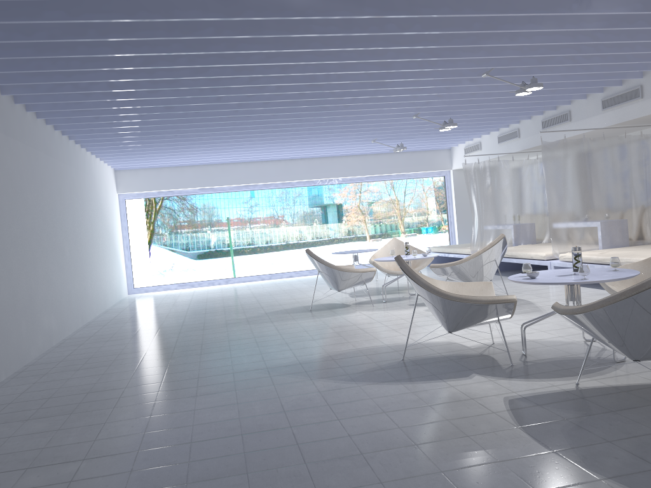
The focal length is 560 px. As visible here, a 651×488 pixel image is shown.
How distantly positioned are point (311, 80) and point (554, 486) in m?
4.52

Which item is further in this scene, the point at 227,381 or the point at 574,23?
the point at 574,23

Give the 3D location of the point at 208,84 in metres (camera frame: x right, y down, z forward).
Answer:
(-1.14, -1.54, 5.47)

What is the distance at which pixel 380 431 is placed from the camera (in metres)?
2.71

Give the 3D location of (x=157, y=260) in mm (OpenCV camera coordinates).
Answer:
(-3837, 370, 12865)

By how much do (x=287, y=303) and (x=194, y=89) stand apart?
10.5 feet

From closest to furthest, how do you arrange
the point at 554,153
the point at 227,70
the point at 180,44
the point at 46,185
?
the point at 180,44 < the point at 227,70 < the point at 46,185 < the point at 554,153

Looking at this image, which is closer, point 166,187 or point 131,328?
point 131,328

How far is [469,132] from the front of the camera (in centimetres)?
1013

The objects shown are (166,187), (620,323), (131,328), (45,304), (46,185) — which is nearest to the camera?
(620,323)

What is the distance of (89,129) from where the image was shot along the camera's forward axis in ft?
23.7

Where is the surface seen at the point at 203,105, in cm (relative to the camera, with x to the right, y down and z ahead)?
(-140, -159, 648)

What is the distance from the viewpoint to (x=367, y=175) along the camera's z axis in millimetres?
11963

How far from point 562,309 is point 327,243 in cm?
1074

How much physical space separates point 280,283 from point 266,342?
18.6 ft

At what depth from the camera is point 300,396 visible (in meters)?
3.40

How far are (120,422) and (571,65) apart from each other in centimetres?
575

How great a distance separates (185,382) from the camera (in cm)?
398

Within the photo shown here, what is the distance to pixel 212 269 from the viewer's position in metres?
13.1

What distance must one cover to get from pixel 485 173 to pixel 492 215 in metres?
0.72

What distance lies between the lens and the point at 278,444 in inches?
105

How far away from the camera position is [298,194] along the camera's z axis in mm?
13480

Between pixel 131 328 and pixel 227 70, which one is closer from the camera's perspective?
pixel 227 70
